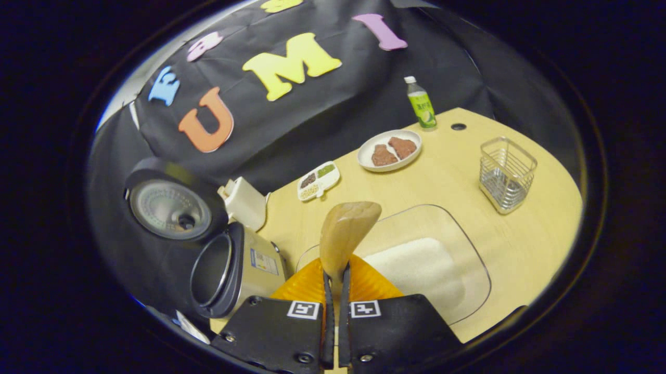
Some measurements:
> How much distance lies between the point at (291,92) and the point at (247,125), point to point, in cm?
23.7 cm
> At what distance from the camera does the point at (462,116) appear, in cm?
42.5 cm
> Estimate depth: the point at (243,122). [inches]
22.6 in
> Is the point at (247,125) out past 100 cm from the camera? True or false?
False
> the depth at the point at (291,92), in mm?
551 mm
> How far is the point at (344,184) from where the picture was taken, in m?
0.493 m
